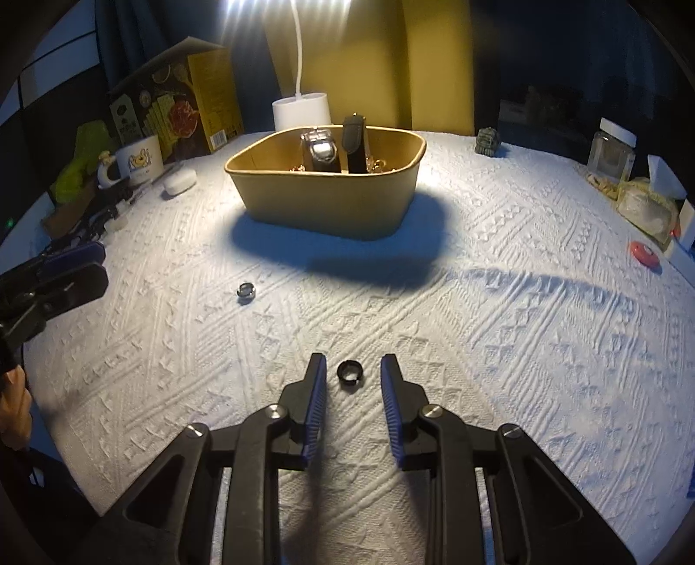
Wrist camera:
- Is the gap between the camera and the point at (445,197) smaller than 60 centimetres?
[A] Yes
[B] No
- [A] Yes
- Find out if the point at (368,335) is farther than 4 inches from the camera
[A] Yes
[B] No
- [A] Yes
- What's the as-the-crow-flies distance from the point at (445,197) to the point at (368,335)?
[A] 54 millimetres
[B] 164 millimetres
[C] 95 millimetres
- [B] 164 millimetres
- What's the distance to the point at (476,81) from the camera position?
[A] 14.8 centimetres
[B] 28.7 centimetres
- [B] 28.7 centimetres
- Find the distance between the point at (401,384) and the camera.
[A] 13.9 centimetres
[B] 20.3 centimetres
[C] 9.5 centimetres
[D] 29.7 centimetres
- [C] 9.5 centimetres
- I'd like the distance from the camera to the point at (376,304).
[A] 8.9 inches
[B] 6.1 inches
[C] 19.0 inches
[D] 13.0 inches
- [B] 6.1 inches
